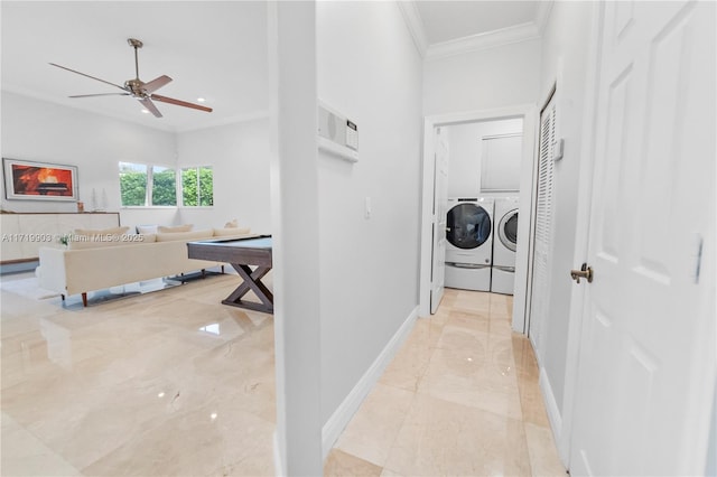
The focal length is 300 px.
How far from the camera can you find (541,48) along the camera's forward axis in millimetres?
2502

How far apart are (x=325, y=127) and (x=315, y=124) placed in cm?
13

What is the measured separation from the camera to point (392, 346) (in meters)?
2.27

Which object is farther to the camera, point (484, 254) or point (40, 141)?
point (40, 141)

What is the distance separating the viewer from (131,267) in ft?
11.4

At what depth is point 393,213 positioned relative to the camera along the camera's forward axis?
2.23m

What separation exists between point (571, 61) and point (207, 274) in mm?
5137

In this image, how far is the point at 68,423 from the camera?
1.54m

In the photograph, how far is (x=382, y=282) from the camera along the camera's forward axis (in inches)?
80.7

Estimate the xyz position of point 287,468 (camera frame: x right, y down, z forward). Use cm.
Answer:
(-27, 87, 112)

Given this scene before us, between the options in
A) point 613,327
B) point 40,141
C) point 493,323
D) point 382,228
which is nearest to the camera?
point 613,327

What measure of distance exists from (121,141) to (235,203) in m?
2.56

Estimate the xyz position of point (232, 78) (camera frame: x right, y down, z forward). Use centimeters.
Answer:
(-185, -235, 438)

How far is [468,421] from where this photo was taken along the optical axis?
159 cm

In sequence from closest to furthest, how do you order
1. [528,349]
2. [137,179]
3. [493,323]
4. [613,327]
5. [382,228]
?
1. [613,327]
2. [382,228]
3. [528,349]
4. [493,323]
5. [137,179]

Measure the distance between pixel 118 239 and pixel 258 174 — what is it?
2.96m

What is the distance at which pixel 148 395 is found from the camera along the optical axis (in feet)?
5.86

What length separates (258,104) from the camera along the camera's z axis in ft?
17.8

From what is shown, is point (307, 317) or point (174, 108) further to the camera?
point (174, 108)

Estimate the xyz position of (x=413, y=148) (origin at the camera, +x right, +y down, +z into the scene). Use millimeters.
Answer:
(506, -823, 2717)

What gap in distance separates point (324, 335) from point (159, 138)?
24.4 feet

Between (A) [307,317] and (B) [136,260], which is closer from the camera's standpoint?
(A) [307,317]

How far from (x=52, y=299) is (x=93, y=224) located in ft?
8.61
